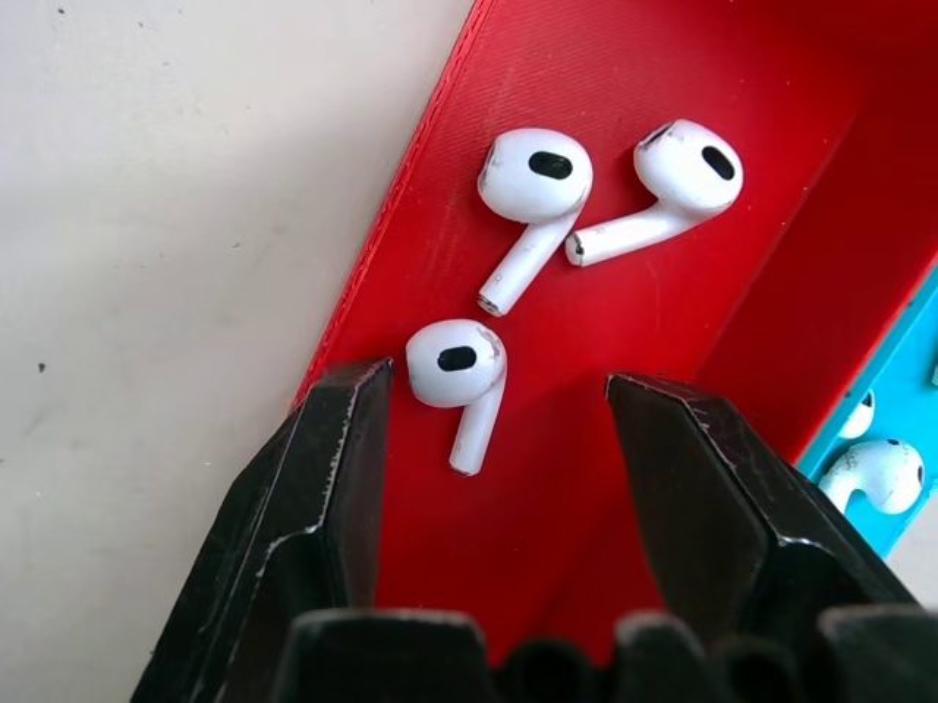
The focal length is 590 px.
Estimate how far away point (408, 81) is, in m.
0.094
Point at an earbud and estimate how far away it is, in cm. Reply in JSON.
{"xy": [458, 359], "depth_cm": 9.1}
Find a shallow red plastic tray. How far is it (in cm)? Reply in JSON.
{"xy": [764, 306], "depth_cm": 10.6}
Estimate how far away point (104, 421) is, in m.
0.100
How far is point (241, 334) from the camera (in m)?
0.100
